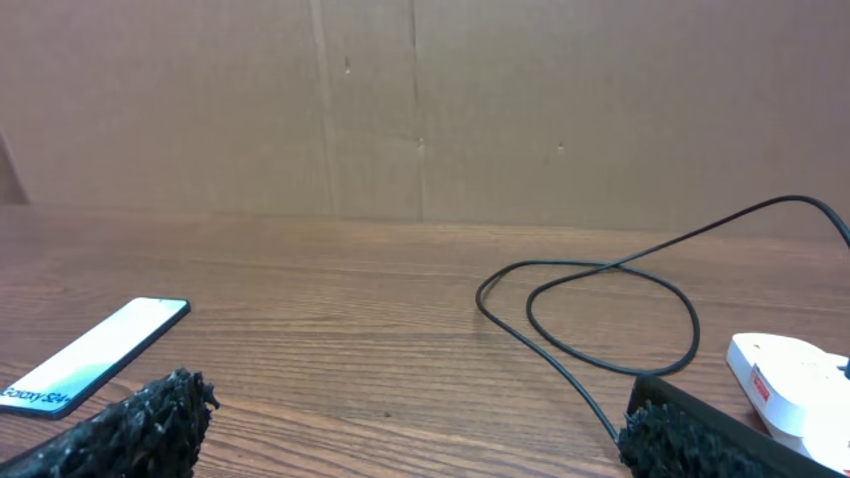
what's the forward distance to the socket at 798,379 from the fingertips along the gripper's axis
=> ~136 millimetres.
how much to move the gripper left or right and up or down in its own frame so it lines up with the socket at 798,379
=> Right 236 millimetres and down 121 millimetres.
